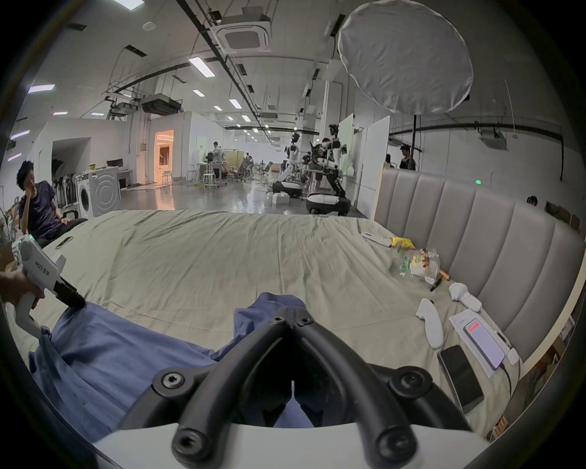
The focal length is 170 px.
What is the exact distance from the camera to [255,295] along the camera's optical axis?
369mm

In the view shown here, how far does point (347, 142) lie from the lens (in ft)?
11.112

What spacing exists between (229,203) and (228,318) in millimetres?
3491

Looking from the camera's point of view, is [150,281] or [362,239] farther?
[362,239]

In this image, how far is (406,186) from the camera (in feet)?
2.368

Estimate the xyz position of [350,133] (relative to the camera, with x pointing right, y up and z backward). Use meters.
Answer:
(1.233, 2.189, -3.212)

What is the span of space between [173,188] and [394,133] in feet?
33.791

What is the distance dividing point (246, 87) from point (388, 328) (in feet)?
28.428

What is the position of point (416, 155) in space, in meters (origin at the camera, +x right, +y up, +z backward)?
(5.706, 3.664, -6.180)

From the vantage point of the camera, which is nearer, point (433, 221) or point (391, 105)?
point (433, 221)

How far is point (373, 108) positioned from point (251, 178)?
566.5 centimetres

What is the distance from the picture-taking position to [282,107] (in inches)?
245.39

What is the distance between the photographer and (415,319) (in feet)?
1.016

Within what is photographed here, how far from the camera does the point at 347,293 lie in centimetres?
40.2

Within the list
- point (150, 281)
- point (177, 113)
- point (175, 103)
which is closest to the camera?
point (150, 281)

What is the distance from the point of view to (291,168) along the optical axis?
3.841 metres

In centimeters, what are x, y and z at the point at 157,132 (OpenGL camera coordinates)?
(-569.1, 429.8, -496.1)

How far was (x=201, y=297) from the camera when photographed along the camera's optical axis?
335 mm

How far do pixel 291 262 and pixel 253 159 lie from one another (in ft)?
22.777

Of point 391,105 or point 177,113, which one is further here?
point 177,113

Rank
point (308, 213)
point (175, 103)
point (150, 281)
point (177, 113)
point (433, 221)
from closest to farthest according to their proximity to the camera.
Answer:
point (150, 281)
point (433, 221)
point (308, 213)
point (175, 103)
point (177, 113)

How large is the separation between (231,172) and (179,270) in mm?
6561

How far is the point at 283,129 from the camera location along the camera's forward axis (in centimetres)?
630.3
